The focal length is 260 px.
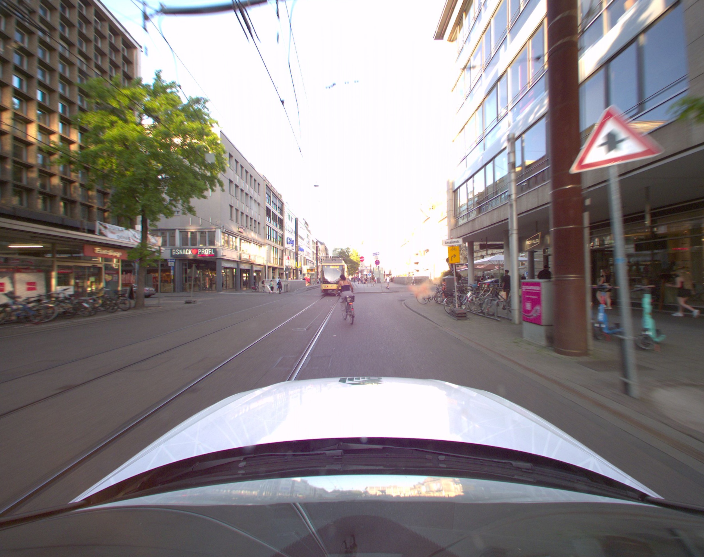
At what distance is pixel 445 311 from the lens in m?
10.3

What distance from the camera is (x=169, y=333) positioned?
7.94 m

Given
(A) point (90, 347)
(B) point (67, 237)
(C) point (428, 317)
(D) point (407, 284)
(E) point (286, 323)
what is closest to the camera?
(A) point (90, 347)

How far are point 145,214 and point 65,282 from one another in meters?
9.10

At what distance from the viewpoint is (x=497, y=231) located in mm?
14261

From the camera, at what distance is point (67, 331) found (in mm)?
7790

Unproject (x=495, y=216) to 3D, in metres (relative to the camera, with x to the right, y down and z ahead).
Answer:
(6.59, -2.83, 12.54)

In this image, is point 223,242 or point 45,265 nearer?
point 45,265

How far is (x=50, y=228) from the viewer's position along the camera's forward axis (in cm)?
1140

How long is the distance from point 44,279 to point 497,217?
2266 centimetres

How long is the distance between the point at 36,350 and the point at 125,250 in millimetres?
13401

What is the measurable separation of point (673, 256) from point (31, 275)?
32682 millimetres

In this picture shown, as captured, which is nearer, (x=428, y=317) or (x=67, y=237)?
(x=428, y=317)

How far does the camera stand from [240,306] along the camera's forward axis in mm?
15855

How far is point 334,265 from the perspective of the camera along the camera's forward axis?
24000 mm

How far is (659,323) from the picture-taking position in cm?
717

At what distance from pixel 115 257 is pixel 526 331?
20843 millimetres

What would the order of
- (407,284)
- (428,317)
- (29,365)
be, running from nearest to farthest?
(29,365)
(428,317)
(407,284)

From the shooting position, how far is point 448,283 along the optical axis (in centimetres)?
1612

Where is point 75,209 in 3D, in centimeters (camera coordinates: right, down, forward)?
(-1516, -361, 1419)

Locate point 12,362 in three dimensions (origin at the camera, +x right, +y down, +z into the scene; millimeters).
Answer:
(-6671, 1637, 5109)

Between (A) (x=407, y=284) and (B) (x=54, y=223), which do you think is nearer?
(B) (x=54, y=223)

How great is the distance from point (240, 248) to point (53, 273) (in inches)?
913
